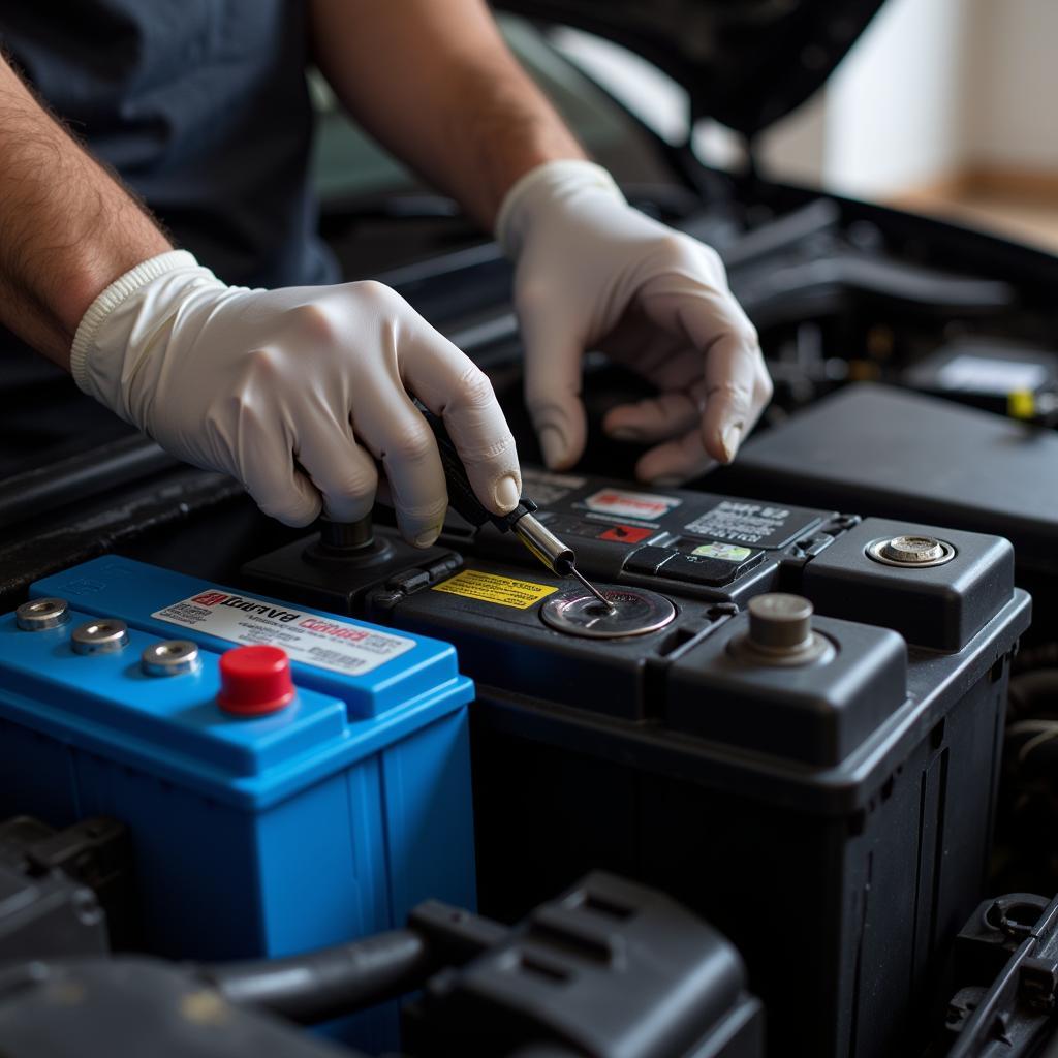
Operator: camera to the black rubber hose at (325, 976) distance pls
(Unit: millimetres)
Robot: 575
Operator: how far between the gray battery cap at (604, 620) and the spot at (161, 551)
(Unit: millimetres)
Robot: 210
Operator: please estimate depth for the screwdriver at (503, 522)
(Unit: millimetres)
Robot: 746
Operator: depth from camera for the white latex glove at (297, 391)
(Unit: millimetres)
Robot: 713
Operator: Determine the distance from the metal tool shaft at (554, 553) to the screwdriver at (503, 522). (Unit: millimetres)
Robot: 36
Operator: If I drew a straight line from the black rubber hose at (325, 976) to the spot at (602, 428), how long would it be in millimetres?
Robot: 417
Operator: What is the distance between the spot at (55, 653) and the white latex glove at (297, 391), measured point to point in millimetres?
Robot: 128
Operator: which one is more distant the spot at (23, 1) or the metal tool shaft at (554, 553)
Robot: spot at (23, 1)
